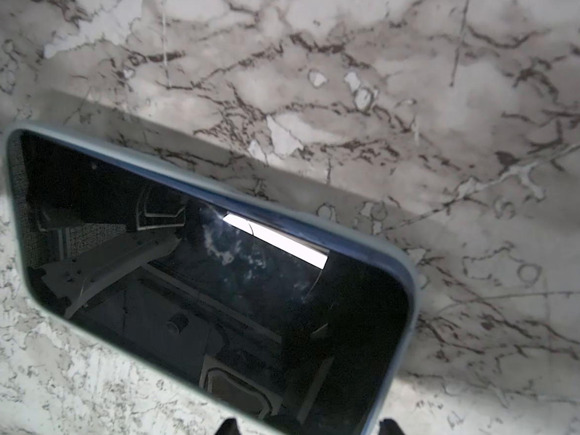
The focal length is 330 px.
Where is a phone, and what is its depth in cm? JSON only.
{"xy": [263, 302], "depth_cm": 10.9}
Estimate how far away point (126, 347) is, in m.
0.127
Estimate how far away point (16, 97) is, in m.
0.125
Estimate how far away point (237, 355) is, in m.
0.115
